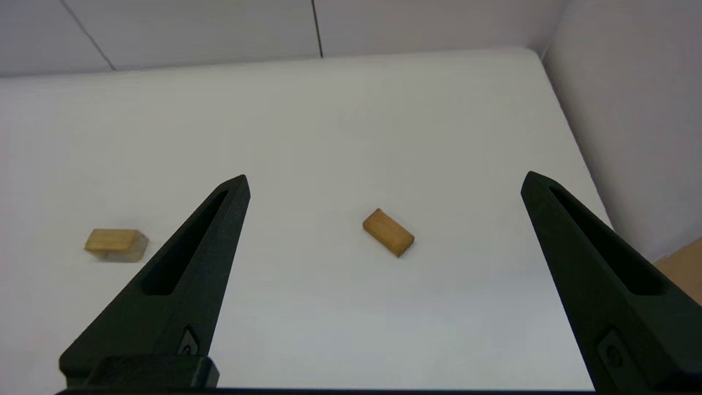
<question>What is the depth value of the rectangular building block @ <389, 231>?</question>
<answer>Around 17.2in.</answer>
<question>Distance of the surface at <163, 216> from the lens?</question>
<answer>Around 18.7in.</answer>
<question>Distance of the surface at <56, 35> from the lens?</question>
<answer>Around 23.2in.</answer>
